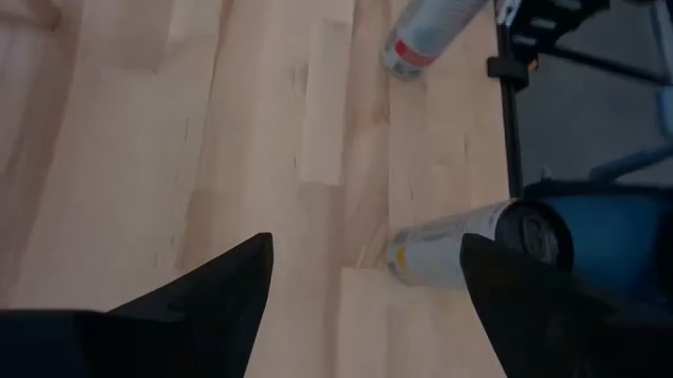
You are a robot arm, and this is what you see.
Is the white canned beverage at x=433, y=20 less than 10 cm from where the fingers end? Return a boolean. false
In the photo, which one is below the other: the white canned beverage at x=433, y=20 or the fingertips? The fingertips appear below the white canned beverage at x=433, y=20 in the photo.
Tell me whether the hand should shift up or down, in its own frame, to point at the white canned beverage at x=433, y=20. Go up.
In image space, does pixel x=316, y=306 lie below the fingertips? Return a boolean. True.
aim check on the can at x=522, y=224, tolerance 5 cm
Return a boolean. false
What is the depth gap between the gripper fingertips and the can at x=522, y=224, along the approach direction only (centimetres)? 8.0 cm or so.
